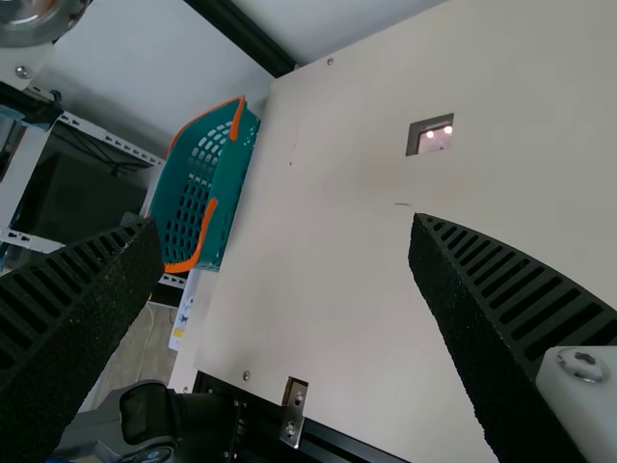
(1) Please report the distance between the lens and the surface at (311, 327). Answer in cm. Number only.
Solution: 52.0
(2) Estimate how far from the lens the surface at (130, 93) is. Answer in cm. Number only.
Solution: 110.6
(3) What distance separates the surface at (262, 389) from the camera? Answer in cm. Number only.
Solution: 54.3
(4) Report the depth value at the surface at (58, 191). Answer in cm. Number only.
Solution: 112.0
(5) Okay, the surface at (421, 79) versus the surface at (220, 243): which one's closer to the camera?
Solution: surface at (421, 79)
(6) Can you measure the surface at (262, 389) to the surface at (58, 191)? Answer in cm. Number only.
Solution: 95.9
(7) distance camera the surface at (255, 121)
Answer in cm. Number only.
Solution: 79.9
